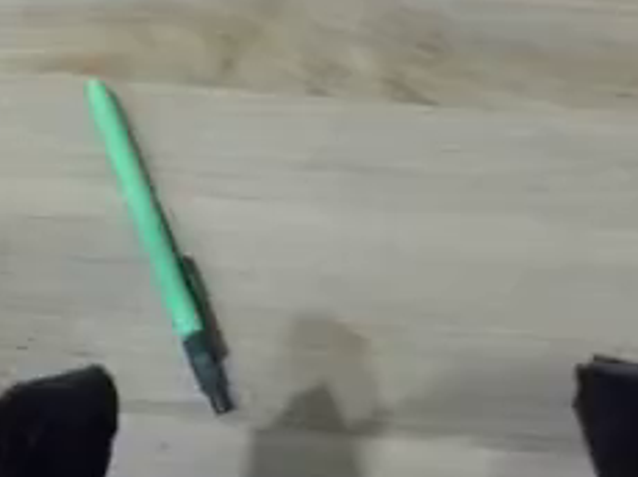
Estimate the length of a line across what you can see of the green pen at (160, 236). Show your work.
Actual size ≈ 14.4 cm
Edge pixels: (101, 83), (227, 409)
Size in pixels = sqrt((227 - 101)^2 + (409 - 83)^2) = 350 px
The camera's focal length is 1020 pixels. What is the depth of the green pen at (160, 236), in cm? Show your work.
Distance = focal length * actual size / size in pixels = 1020 * 14.4 / 350 = 42.0 cm
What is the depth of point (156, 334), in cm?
40.9
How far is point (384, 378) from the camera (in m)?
0.403
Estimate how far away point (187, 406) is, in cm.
40.5
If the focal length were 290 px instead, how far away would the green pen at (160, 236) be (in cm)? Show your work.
Distance = focal length * actual size / size in pixels = 290 * 14.4 / 350 = 11.9 cm
